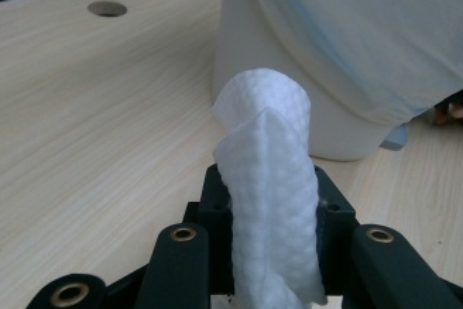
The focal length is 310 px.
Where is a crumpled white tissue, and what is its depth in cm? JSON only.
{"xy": [268, 201], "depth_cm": 7.6}
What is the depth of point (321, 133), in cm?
26.5
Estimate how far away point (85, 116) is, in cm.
27.1
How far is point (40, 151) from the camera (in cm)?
23.8
